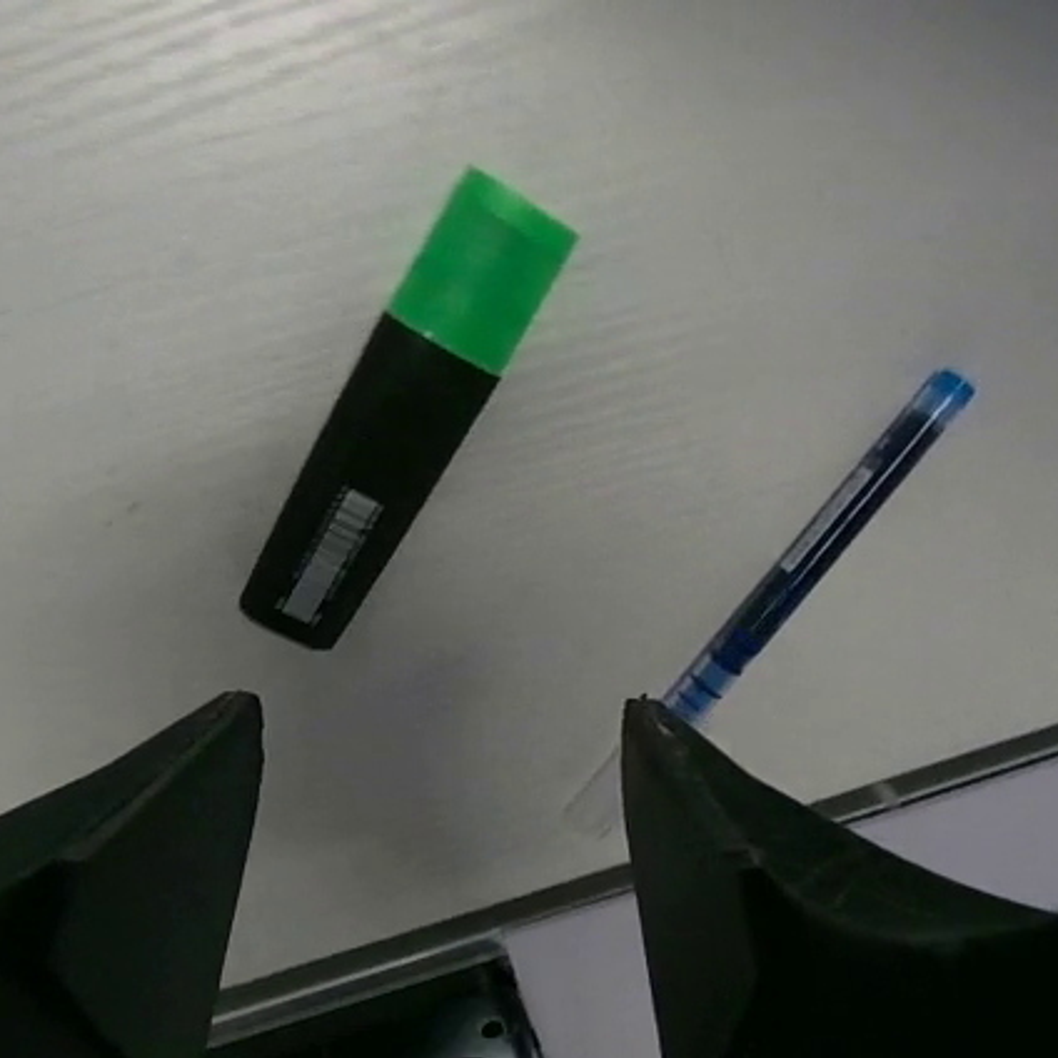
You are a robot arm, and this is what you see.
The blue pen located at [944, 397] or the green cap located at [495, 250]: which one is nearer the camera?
The green cap is nearer.

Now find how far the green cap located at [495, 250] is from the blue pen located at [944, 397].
Just about 11 centimetres.

